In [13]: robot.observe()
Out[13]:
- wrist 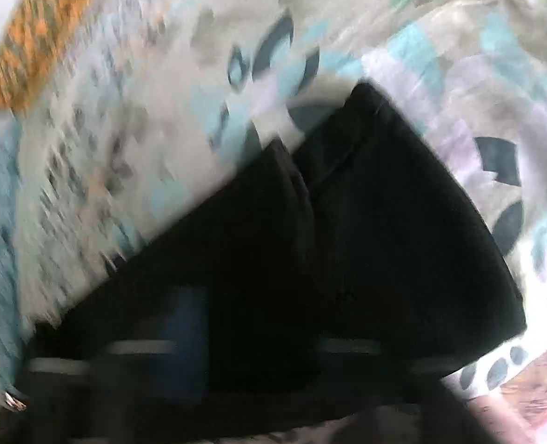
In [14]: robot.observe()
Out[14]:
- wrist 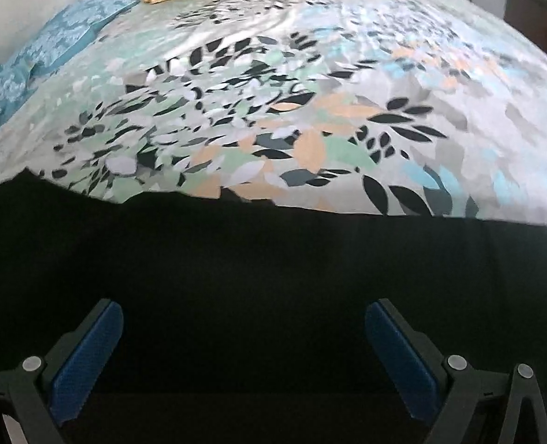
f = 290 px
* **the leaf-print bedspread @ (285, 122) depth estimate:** 263 mm
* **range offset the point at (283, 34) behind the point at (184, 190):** 189 mm
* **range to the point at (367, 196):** 193 mm
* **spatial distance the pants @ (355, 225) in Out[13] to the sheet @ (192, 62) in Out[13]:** 230 mm
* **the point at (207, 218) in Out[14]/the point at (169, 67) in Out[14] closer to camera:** the point at (207, 218) in Out[14]
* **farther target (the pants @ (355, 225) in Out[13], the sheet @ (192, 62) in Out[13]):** the sheet
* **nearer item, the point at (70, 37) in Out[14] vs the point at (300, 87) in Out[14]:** the point at (300, 87) in Out[14]
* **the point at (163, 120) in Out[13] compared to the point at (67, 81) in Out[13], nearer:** the point at (163, 120) in Out[13]
